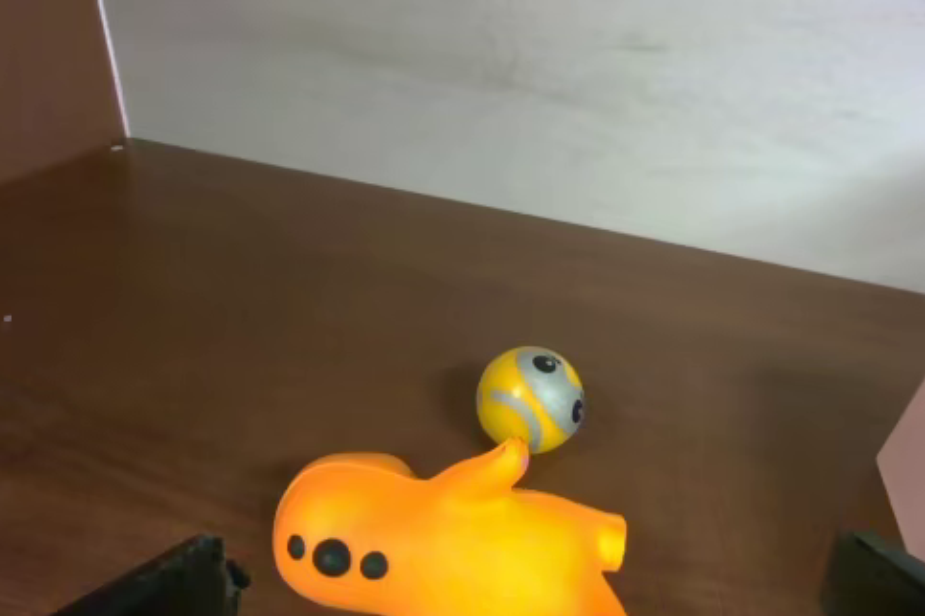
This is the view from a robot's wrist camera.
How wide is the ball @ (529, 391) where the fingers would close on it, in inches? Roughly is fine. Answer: 2in
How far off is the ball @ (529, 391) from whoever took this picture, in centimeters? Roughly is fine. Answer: 31cm
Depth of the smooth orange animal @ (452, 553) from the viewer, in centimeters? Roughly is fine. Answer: 21cm
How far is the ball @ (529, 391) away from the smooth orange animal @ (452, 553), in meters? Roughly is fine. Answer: 0.11m
